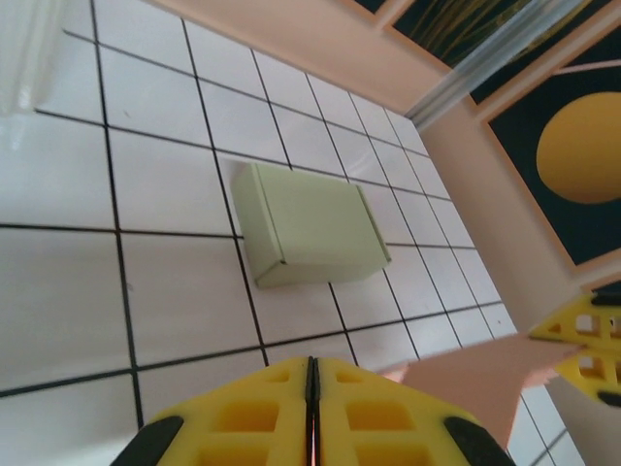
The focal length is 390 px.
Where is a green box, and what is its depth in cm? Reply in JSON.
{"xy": [310, 233], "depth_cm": 35.1}
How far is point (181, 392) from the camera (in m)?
0.253
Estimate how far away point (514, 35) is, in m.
0.686
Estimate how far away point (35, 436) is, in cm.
19.7
